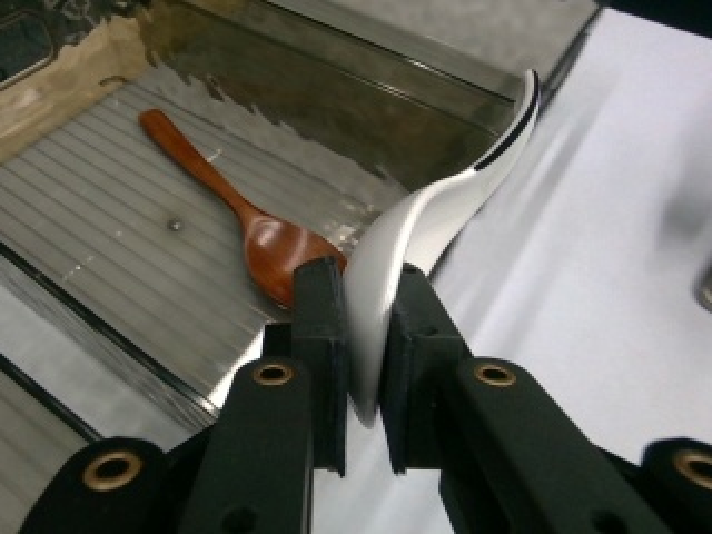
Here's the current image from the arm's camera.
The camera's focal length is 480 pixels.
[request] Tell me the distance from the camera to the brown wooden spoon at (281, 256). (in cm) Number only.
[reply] 23.0
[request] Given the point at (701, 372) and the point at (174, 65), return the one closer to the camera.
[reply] point at (701, 372)
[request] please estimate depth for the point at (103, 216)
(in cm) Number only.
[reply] 24.6
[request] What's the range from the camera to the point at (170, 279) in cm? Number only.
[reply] 23.1
